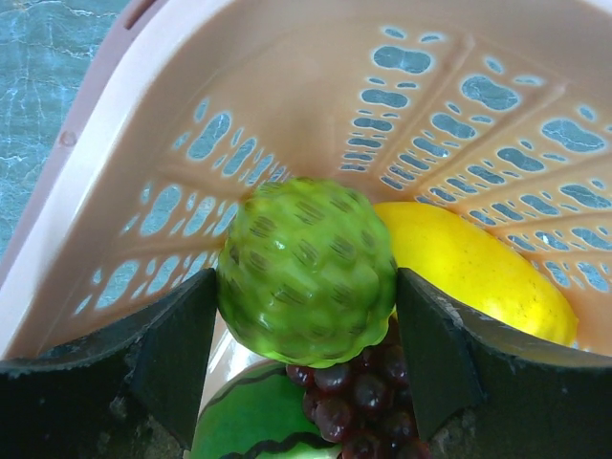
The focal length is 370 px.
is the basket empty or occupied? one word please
occupied
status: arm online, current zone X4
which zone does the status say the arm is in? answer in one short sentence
the arm is in zone X4.
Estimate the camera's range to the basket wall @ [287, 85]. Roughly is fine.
103 millimeters
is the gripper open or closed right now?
closed around the green fruit
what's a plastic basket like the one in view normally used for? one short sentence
it's normally used for holding and carrying things like fruit or household items.
